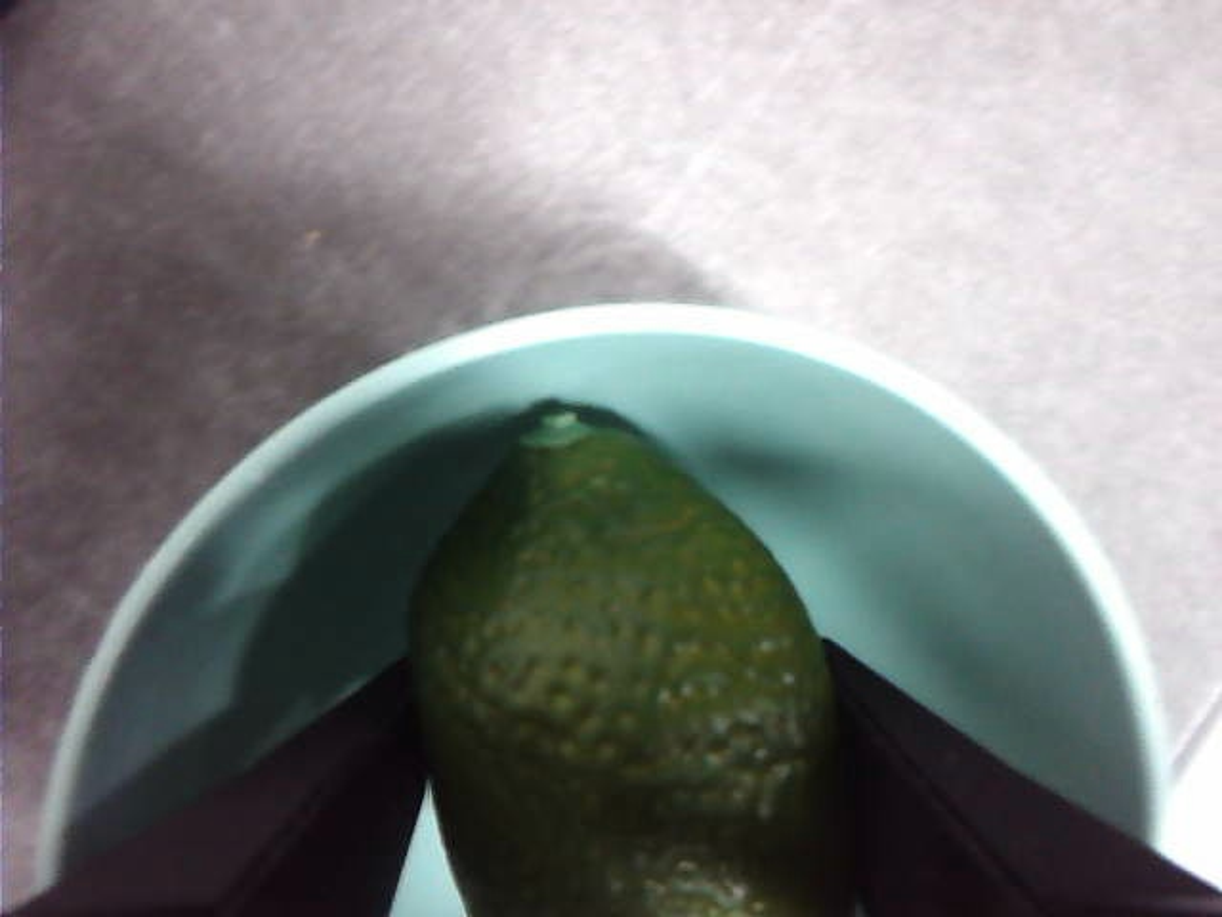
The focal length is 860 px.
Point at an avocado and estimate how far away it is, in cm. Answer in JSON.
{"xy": [621, 677], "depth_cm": 8.4}
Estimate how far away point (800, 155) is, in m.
0.157
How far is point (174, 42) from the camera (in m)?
0.139
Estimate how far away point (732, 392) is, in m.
0.109
